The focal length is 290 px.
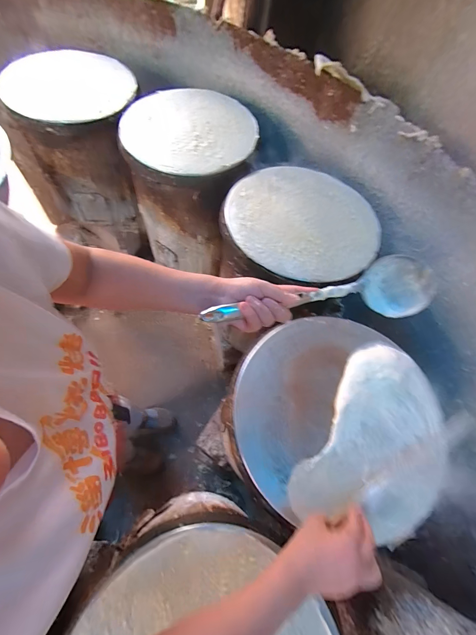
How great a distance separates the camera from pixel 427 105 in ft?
2.83

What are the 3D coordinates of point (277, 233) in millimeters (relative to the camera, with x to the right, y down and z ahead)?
(88, -192, 658)

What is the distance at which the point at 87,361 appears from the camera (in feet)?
1.08

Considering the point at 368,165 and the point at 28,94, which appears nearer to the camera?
the point at 368,165

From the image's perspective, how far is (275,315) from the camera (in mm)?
399

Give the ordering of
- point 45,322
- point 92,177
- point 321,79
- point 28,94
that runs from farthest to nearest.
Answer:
point 28,94 → point 92,177 → point 321,79 → point 45,322

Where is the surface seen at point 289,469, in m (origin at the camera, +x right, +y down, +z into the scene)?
(0.084, 0.248, 0.470)

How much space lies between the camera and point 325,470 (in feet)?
1.54

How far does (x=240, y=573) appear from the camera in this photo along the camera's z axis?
1.333ft

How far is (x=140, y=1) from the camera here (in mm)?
980

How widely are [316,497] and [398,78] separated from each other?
1.29 m

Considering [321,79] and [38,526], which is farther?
[321,79]

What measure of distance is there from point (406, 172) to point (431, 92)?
33.9 centimetres

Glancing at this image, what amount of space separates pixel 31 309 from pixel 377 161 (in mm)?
870

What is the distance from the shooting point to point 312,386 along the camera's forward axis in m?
0.52

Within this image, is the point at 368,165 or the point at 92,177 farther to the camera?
the point at 92,177

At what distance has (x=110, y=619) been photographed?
0.37 metres

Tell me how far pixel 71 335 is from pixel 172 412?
1072 millimetres

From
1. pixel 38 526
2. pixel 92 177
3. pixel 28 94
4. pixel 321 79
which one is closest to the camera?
pixel 38 526

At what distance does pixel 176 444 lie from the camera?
4.013 ft

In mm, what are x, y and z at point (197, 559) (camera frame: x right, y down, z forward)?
(-59, 347, 405)

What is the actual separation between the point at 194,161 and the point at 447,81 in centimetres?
73.1

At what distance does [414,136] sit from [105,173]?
94.2 centimetres
